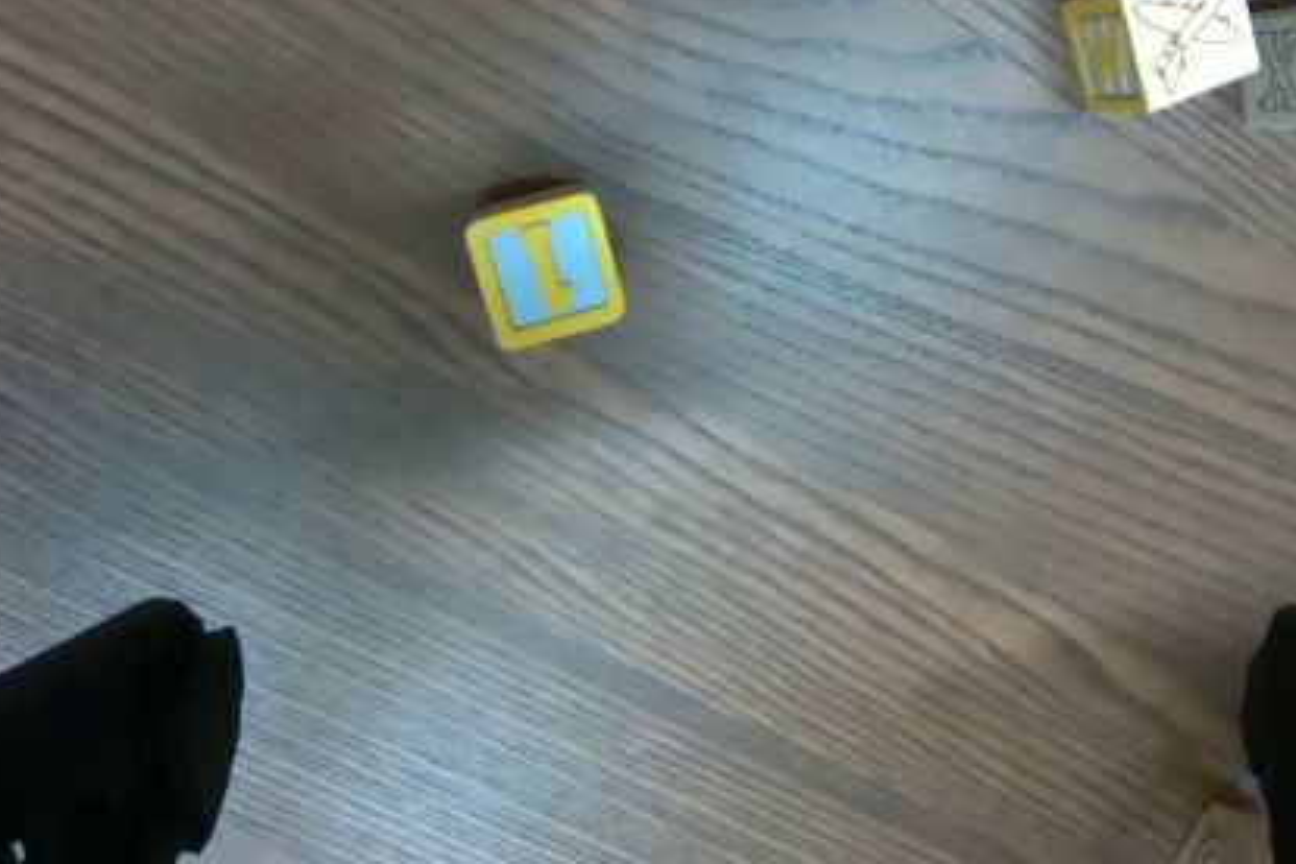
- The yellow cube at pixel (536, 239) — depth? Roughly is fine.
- approx. 22 centimeters
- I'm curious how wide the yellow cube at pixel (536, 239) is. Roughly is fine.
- approx. 3 centimeters
